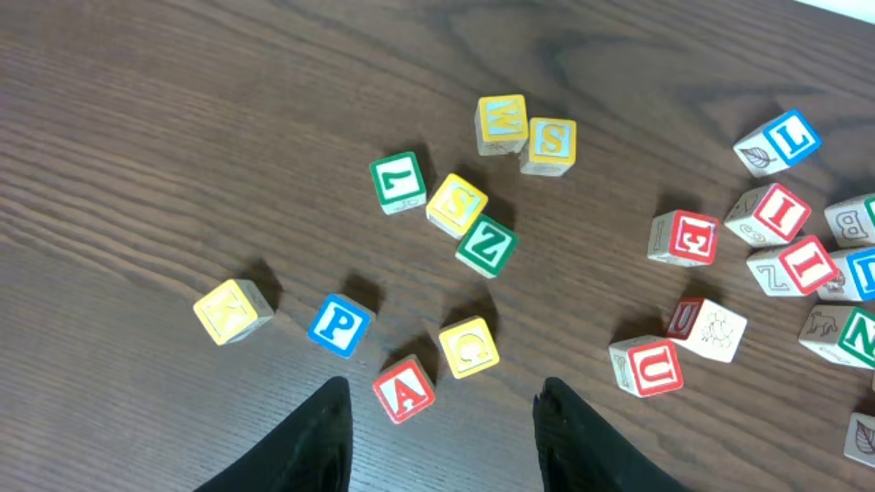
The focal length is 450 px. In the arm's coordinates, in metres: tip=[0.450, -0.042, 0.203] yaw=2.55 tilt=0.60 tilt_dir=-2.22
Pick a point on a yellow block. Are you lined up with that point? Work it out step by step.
Yellow block: at (466, 339)
Spot straight below the gripper: (425, 339)
Gap right in the picture ~ 0.024 m
Gap up in the picture ~ 0.002 m
Picture right, in the arm's axes = (cos(yaw), sin(yaw)) = (cos(2.55), sin(2.55)) = (-0.830, 0.558)
Picture up, in the arm's axes = (-sin(yaw), cos(yaw)) = (-0.558, -0.830)
Move = gap right * picture right + gap up * picture up = 0.024 * (-0.830, 0.558) + 0.002 * (-0.558, -0.830) = (-0.021, 0.012) m
Goal = tip + move = (0.450, -0.042) + (-0.021, 0.012) = (0.429, -0.030) m
Distance to move = sqrt((-0.021)**2 + 0.012**2) = 0.024 m
Lined up (within 0.02 m)? 0.024 >= 0.02, so no
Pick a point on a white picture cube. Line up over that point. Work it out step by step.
White picture cube: at (706, 328)
Spot straight below the gripper: (425, 339)
Gap right in the picture ~ 0.174 m
Gap up in the picture ~ 0.010 m
Picture right, in the arm's axes = (cos(yaw), sin(yaw)) = (cos(2.55), sin(2.55)) = (-0.830, 0.558)
Picture up, in the arm's axes = (-sin(yaw), cos(yaw)) = (-0.558, -0.830)
Move = gap right * picture right + gap up * picture up = 0.174 * (-0.830, 0.558) + 0.010 * (-0.558, -0.830) = (-0.150, 0.089) m
Goal = tip + move = (0.450, -0.042) + (-0.150, 0.089) = (0.300, 0.047) m
Distance to move = sqrt((-0.150)**2 + 0.089**2) = 0.174 m
Lined up before the move (within 0.02 m)? 0.174 >= 0.02, so no
